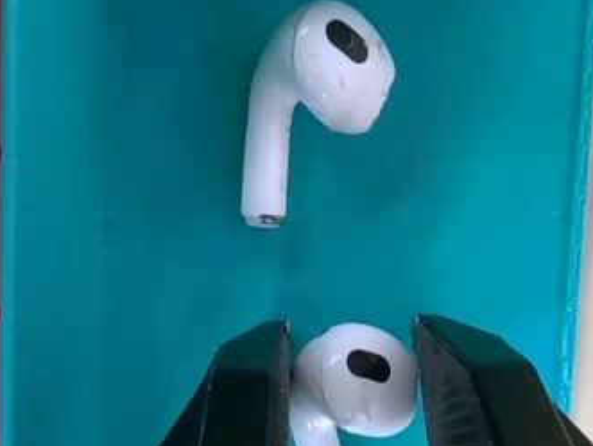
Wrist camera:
Prompt: Point (117, 92) is how far from the camera?
Response: 118 mm

Prompt: Point (115, 357) is how far from the camera?
Response: 122 mm

Prompt: Point (502, 110) is how far from the camera?
Response: 122 mm

Prompt: Point (448, 414) is how far from the camera?
Response: 82 mm

Prompt: Point (310, 382) is how far from the camera?
Response: 100 mm

